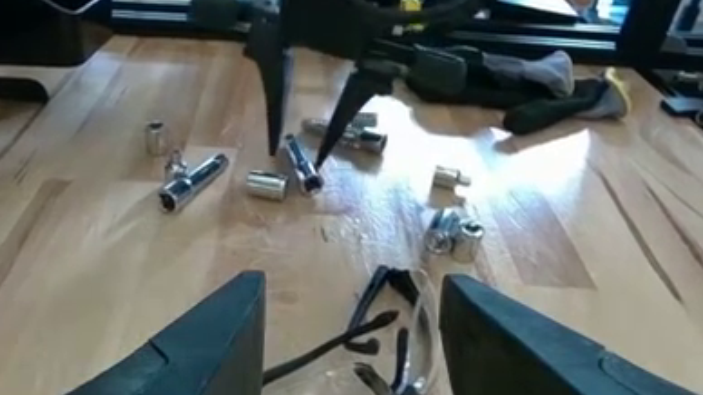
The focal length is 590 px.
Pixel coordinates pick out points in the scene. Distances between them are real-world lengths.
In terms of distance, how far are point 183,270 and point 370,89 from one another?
0.540 feet

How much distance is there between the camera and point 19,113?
1.475 ft

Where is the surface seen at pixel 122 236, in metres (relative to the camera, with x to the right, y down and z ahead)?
(-0.139, 0.024, 0.343)

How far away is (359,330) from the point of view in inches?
11.75

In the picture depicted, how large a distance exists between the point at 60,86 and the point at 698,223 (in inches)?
20.27

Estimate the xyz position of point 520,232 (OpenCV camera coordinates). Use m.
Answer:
(0.109, 0.023, 0.397)

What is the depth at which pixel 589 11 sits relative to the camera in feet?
2.450

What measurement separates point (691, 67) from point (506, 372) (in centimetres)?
70.7

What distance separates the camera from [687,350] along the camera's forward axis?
328mm

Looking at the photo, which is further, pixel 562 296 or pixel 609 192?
pixel 609 192

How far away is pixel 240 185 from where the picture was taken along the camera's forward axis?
15.82 inches

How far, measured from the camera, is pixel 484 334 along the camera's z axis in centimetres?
8.5

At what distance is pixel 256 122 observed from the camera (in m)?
0.479

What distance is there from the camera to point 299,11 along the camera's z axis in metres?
0.319

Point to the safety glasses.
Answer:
(361,374)

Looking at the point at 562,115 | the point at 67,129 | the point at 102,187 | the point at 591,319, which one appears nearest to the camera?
the point at 591,319

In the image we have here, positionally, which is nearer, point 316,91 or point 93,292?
point 93,292

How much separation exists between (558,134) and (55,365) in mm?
424
